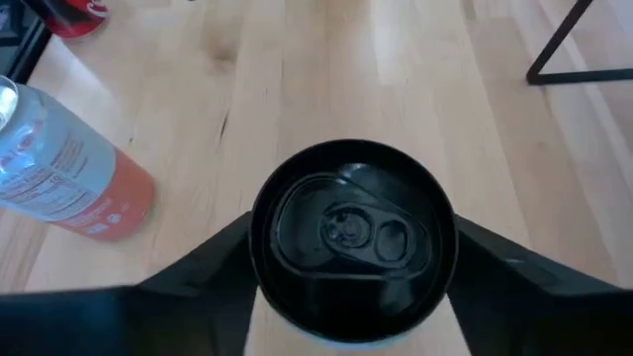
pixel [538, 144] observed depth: 10 inches.
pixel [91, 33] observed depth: 15 inches.
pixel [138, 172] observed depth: 10 inches.
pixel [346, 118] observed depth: 11 inches.
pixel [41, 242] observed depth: 10 inches.
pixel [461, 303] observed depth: 3 inches.
